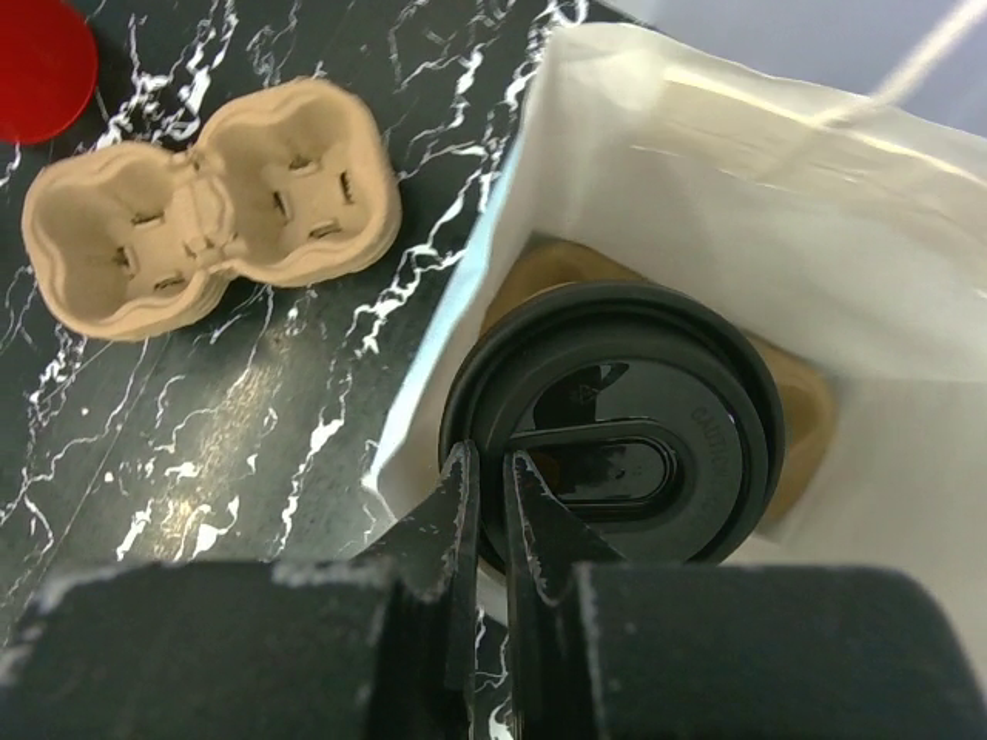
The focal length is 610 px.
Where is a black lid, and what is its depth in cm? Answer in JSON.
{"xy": [642, 404], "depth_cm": 14.2}
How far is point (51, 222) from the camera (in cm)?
35.4
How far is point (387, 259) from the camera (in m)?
0.408
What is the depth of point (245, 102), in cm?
33.6
